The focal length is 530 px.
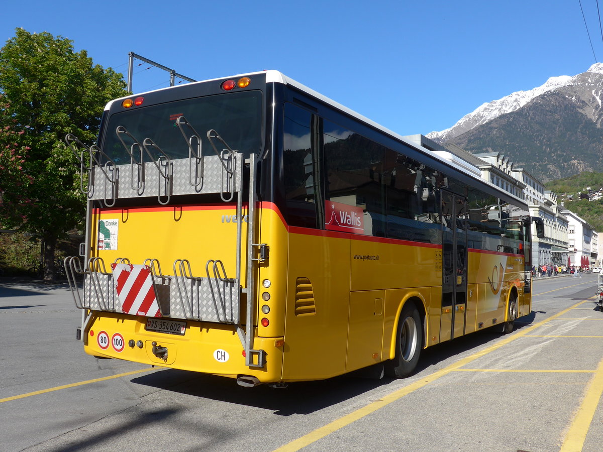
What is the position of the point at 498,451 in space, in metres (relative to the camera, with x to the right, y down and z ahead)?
(1.62, 1.85, 4.36)

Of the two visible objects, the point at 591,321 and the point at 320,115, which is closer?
the point at 320,115

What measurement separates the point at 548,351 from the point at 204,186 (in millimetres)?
7644

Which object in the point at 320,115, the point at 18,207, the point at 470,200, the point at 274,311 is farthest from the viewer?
the point at 18,207

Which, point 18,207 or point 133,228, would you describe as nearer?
point 133,228

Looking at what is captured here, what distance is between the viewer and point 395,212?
6.82m

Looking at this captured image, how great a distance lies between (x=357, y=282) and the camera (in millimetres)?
5832

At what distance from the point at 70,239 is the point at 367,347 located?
29.9m

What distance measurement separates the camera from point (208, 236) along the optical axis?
5109 millimetres

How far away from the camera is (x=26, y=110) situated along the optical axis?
76.1 ft

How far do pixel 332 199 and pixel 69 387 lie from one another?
12.3ft

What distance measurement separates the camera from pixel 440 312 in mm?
8070

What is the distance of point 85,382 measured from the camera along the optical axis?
6.43 m

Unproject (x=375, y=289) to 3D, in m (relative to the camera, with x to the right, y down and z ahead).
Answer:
(0.87, 0.74, 6.20)

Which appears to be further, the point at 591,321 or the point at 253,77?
the point at 591,321

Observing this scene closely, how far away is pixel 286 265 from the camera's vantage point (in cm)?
481

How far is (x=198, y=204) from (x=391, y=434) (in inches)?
109

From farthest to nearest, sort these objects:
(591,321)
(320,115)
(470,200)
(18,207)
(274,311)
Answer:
1. (18,207)
2. (591,321)
3. (470,200)
4. (320,115)
5. (274,311)

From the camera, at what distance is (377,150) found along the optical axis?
6.60 metres

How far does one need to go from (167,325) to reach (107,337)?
91cm

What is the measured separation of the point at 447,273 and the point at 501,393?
2.36m

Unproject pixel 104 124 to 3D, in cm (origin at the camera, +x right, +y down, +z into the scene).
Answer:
(-236, -121, 636)

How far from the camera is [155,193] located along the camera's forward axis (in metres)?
5.38
